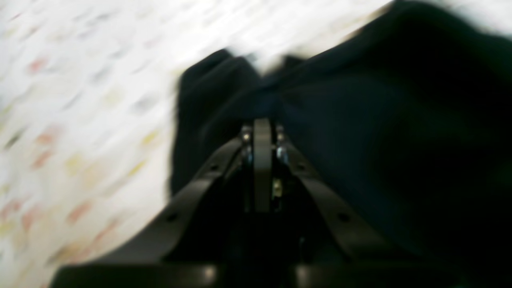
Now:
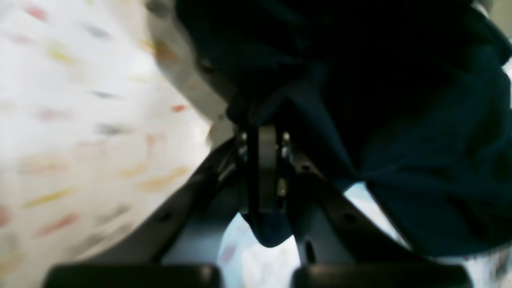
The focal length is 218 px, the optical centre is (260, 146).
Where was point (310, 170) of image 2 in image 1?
on the gripper
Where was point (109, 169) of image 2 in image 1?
hidden
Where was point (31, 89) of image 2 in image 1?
[78, 189]
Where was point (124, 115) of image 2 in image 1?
[146, 198]
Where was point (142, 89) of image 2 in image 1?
[157, 171]
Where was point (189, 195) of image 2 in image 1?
on the gripper
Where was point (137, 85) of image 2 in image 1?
[153, 169]
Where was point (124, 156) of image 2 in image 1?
hidden
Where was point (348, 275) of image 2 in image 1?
on the gripper
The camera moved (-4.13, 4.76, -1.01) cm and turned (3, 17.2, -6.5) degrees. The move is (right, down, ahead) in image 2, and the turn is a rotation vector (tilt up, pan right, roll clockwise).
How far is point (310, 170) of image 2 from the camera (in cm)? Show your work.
In image 1: it moves with the camera, so can't triangulate
Depth by eye ≈ 8.6 cm
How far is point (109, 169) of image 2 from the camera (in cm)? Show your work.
In image 1: hidden, so can't triangulate
Depth by eye ≈ 11.6 cm
